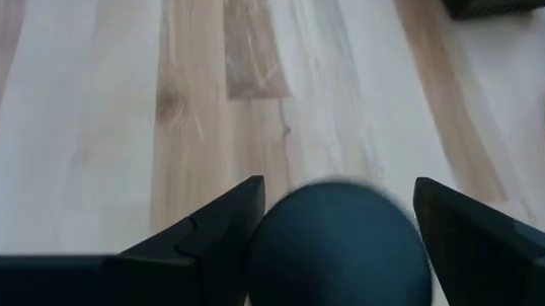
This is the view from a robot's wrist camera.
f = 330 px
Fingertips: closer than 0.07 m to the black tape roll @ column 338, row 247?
Yes
